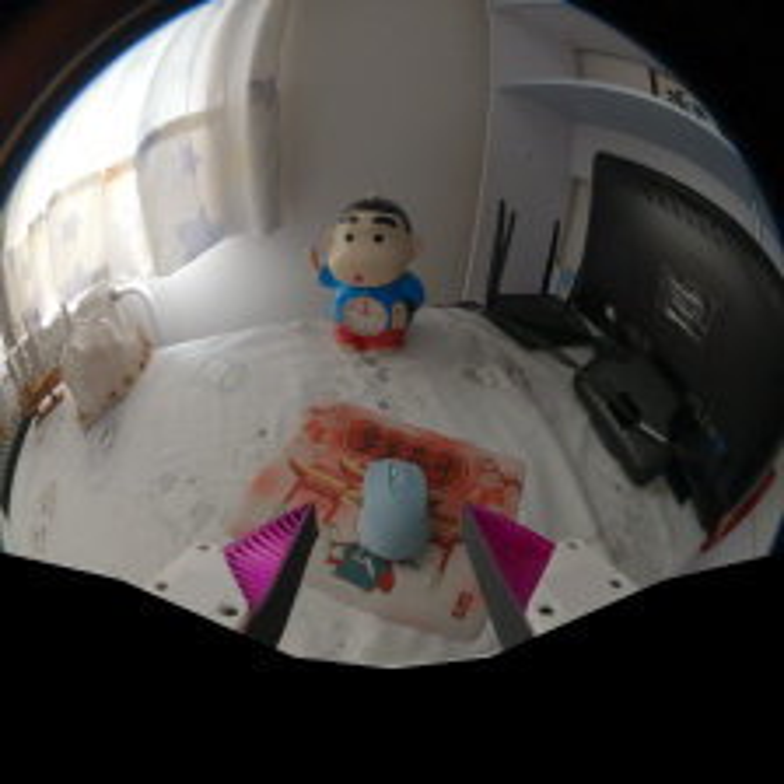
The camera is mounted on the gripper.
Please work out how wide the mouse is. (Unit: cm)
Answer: 5.2 cm.
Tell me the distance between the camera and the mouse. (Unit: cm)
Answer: 23.1 cm.
